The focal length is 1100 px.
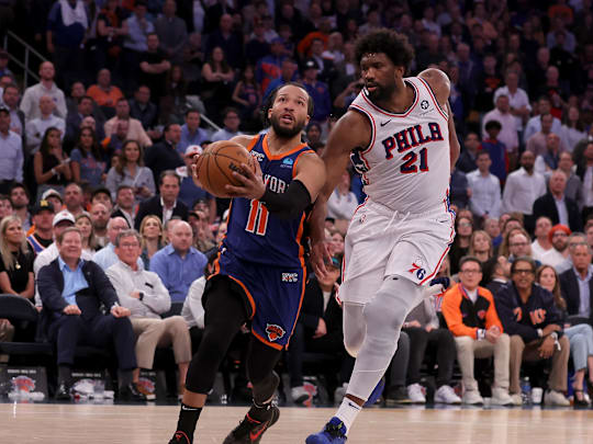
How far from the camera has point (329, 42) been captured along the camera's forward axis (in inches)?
736

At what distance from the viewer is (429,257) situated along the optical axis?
6033 mm

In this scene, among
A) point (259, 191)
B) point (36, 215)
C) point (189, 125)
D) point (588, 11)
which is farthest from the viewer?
point (588, 11)

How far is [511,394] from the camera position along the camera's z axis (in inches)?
484

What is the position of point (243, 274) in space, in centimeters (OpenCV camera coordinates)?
(-28, 28, 582)

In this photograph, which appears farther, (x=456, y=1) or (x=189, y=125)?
(x=456, y=1)

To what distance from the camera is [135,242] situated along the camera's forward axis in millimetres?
11223

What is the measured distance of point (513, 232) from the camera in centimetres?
1345

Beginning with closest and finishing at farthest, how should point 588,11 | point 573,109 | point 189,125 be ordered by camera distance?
point 189,125 < point 573,109 < point 588,11

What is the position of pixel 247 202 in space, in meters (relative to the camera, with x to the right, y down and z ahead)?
(-0.27, -0.11, 5.97)

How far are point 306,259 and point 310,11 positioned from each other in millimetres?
13990

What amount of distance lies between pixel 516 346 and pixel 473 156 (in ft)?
18.1

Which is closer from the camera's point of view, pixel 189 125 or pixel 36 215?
pixel 36 215

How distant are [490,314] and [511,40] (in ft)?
33.0

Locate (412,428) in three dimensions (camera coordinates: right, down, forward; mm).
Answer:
(849, 1513, 8076)

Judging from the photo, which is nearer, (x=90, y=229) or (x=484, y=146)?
(x=90, y=229)

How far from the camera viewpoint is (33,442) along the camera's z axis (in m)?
6.14

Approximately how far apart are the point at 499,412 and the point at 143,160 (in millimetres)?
6532

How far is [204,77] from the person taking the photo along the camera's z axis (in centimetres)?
1765

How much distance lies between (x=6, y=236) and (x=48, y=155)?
2.97 metres

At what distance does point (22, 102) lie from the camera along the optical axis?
14811mm

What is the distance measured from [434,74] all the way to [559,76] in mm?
15914

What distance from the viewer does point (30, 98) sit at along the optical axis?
1483cm
